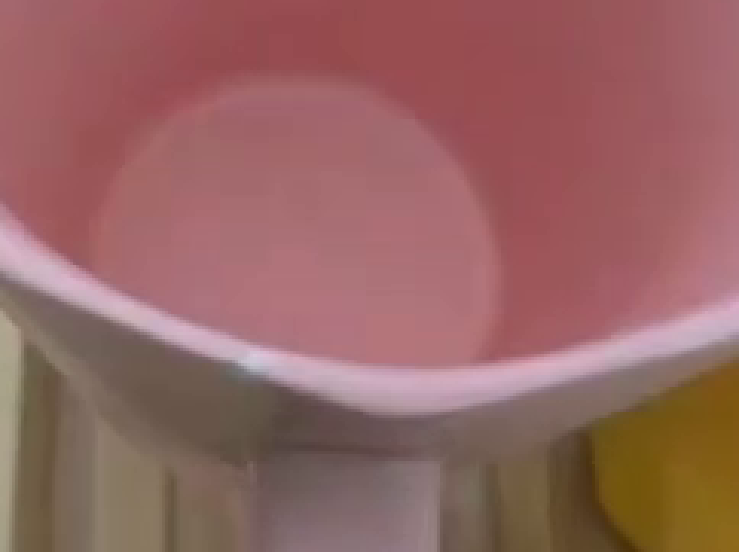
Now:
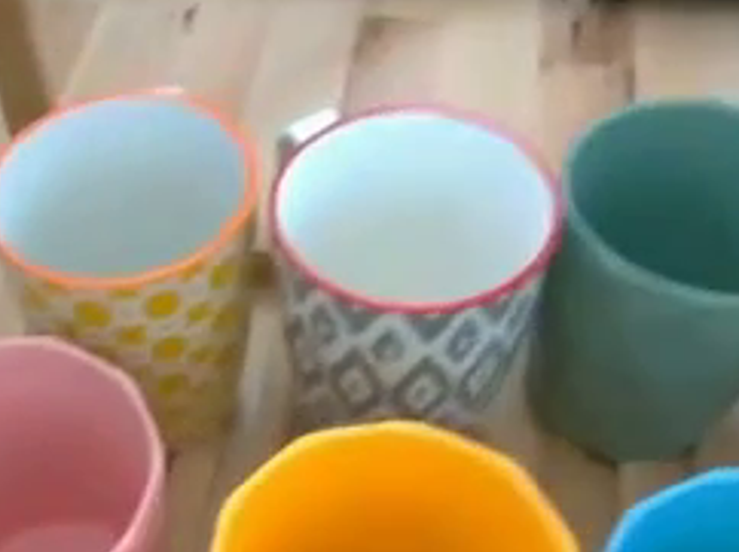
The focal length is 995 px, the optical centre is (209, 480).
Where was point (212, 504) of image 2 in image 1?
hidden
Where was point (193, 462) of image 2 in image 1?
hidden
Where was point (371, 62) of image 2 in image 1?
out of view
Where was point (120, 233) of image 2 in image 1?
out of view
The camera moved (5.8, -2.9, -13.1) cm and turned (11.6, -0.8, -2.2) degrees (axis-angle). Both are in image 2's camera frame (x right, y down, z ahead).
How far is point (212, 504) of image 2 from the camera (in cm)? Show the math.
Same point in image 1: hidden, so can't triangulate
Depth by eye ≈ 36.1 cm
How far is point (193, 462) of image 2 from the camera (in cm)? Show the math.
Same point in image 1: hidden, so can't triangulate
Depth by eye ≈ 37.1 cm
